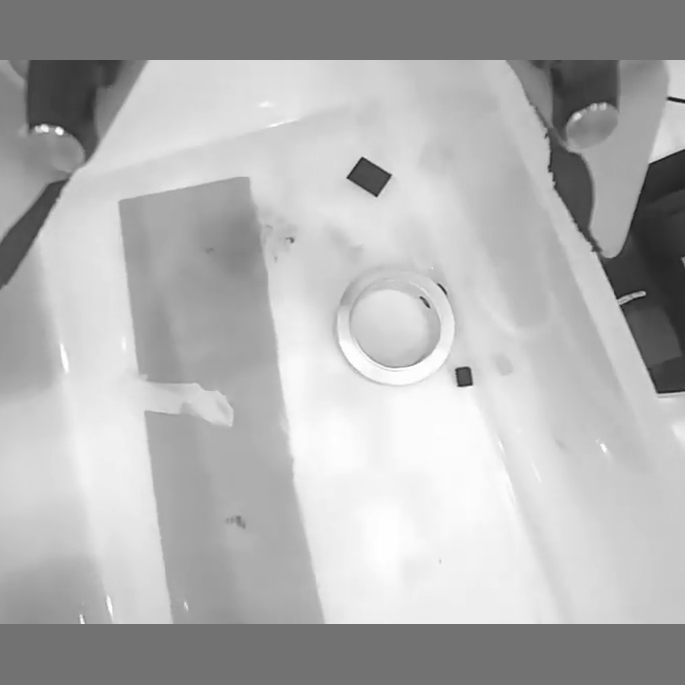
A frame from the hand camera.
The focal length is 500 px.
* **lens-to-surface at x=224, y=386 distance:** 210 millimeters.
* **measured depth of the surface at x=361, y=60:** 228 millimeters.
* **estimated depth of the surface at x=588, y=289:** 124 millimeters.
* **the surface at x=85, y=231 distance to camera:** 215 millimeters.
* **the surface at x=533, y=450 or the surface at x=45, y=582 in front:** The surface at x=45, y=582.
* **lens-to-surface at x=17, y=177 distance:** 80 millimeters.
